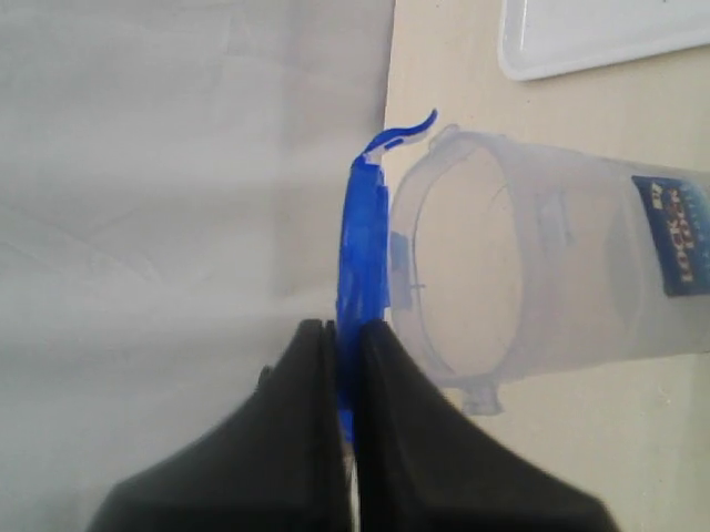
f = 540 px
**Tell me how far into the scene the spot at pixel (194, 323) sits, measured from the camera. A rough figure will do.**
22 in

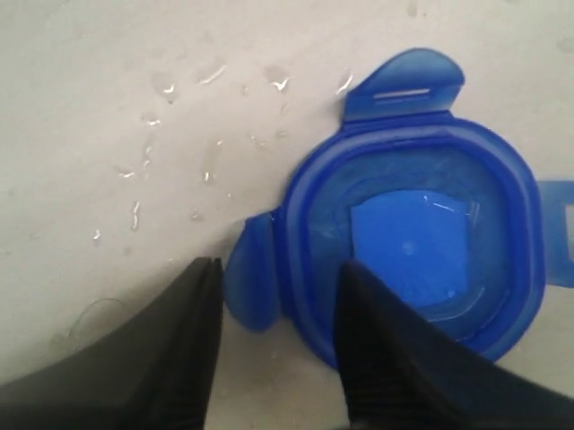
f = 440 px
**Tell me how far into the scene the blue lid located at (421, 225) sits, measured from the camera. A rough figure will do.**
5 in

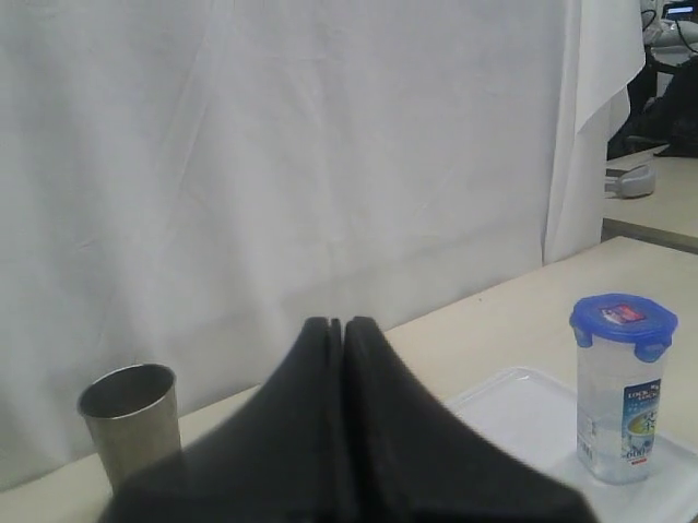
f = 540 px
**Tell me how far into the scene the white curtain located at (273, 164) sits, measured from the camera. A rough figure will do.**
28 in

